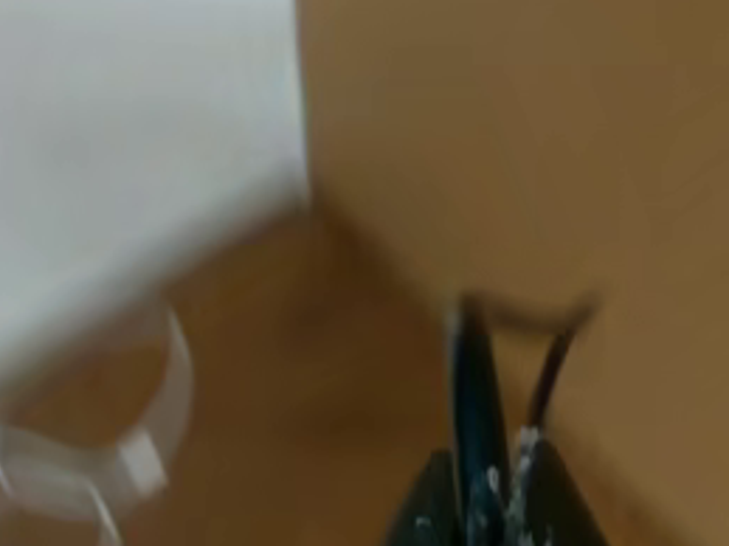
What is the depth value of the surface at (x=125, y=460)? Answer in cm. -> Maybe 50.1 cm.
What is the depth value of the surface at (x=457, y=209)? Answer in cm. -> Maybe 49.0 cm.
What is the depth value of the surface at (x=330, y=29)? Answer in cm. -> Maybe 48.6 cm.
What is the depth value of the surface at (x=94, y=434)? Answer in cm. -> Maybe 50.8 cm.
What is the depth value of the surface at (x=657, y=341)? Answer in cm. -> Maybe 41.3 cm.
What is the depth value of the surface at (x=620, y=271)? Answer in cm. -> Maybe 40.6 cm.
